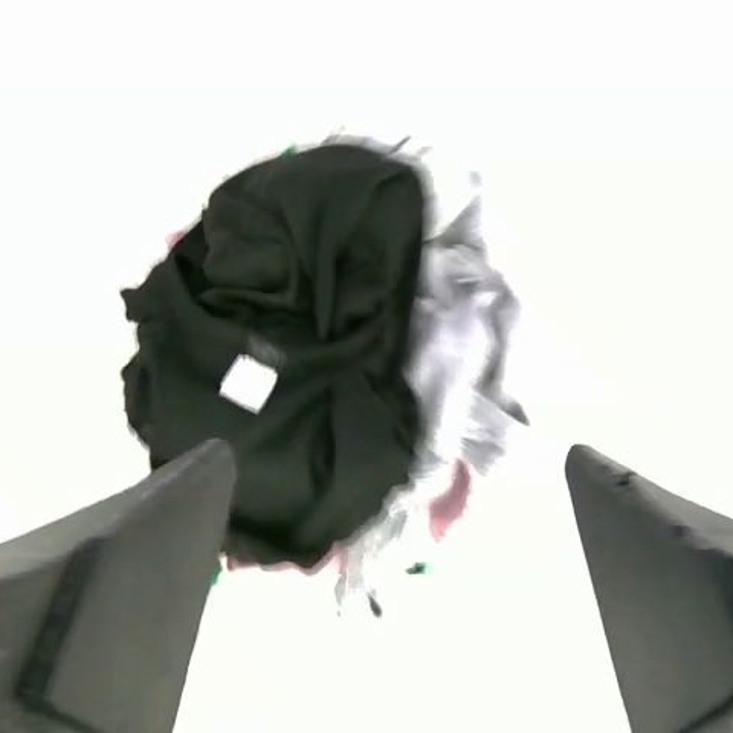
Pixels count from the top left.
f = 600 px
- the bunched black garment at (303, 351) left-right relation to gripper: Left
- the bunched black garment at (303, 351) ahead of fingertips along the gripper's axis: 0.113 meters
